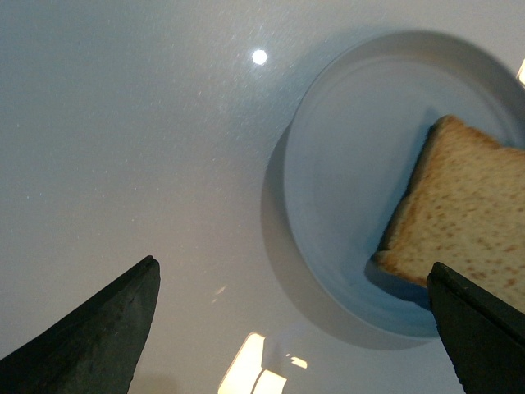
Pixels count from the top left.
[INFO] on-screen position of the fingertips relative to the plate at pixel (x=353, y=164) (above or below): below
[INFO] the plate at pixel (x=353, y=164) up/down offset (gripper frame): 0.02 m down
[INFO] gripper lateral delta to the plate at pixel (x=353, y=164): 0.05 m to the right
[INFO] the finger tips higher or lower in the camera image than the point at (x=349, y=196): lower
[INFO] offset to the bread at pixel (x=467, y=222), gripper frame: 0.12 m to the right, 0.04 m down, 0.09 m forward
